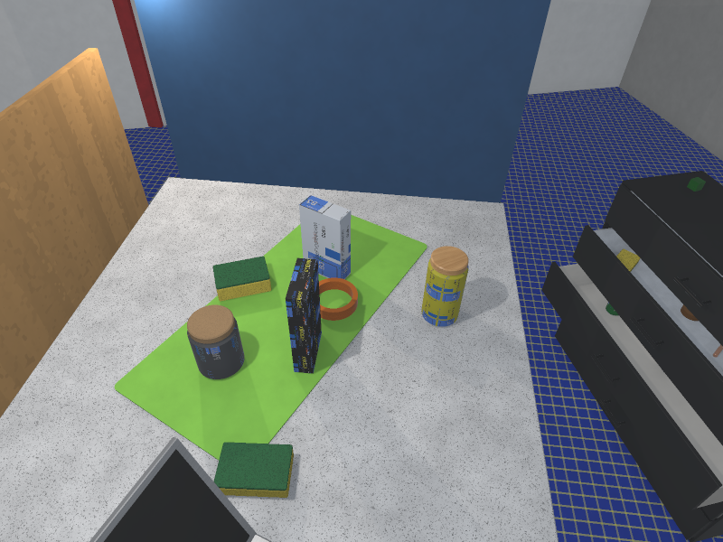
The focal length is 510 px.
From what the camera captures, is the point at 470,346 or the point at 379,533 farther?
the point at 470,346

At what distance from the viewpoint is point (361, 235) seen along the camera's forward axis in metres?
1.197

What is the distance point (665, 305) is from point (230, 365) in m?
1.359

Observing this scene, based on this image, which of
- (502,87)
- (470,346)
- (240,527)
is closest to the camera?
(240,527)

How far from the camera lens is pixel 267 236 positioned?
3.913 feet

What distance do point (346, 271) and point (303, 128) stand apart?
45.5 cm

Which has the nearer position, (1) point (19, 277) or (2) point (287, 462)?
(2) point (287, 462)

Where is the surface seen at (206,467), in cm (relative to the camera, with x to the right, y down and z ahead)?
(-23.8, 30.2, 78.5)

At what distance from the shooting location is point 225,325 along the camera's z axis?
840mm

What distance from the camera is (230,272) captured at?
1039 millimetres

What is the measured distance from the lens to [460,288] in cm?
93.2

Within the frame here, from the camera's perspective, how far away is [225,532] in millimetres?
657

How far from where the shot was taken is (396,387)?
0.897 m

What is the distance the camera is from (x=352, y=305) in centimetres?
100.0

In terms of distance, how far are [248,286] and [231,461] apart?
0.371 m

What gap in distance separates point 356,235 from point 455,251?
327 millimetres

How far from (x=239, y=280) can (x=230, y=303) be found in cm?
5.1

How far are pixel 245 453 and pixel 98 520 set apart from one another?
0.218 meters

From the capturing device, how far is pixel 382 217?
1.254 meters

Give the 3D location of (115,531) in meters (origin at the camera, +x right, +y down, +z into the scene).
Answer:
(-0.255, 0.270, 0.529)

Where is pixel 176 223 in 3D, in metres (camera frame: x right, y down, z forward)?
(-0.441, -0.113, 1.221)

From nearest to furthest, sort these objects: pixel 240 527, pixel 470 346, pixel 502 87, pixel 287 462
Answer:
pixel 240 527, pixel 287 462, pixel 470 346, pixel 502 87
